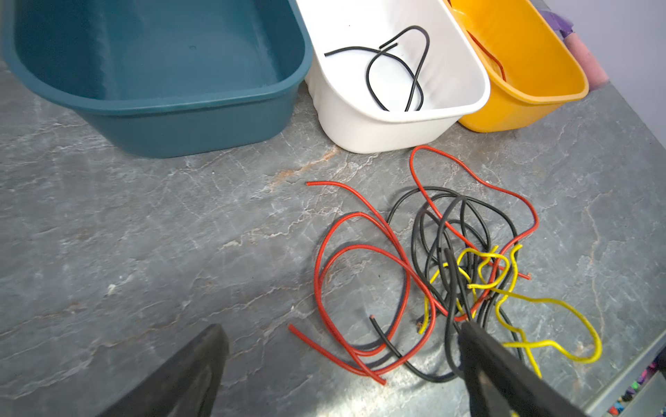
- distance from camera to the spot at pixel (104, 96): 18 centimetres.
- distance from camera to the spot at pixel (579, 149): 34 centimetres.
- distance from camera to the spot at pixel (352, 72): 27 centimetres.
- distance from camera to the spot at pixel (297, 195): 20 centimetres.
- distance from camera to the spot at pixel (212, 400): 9 centimetres.
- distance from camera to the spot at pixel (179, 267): 16 centimetres.
